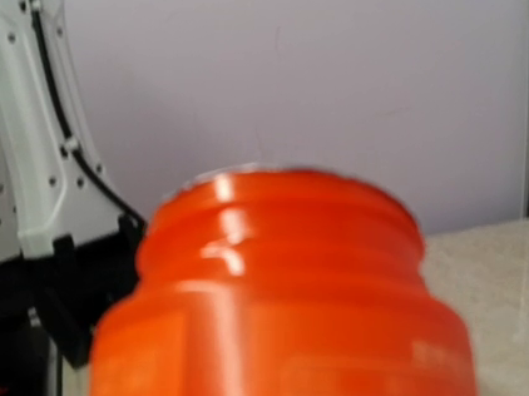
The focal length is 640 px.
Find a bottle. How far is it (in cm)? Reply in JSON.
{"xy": [283, 377], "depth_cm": 6.0}
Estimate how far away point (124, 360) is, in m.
0.071
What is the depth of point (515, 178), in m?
0.979
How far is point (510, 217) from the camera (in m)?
1.000
